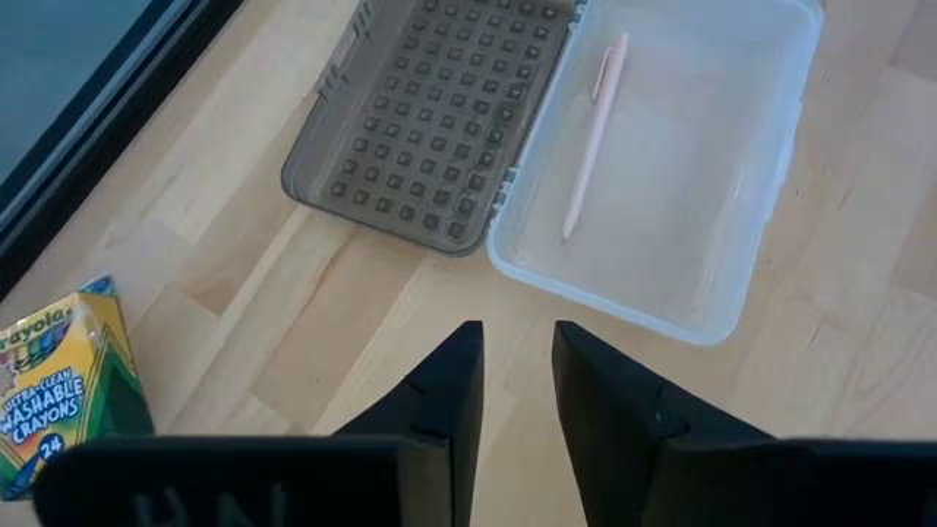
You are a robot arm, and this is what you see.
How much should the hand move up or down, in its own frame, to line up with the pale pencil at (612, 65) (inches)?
up: 3.0in
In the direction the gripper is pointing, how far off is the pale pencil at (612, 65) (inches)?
9.6in
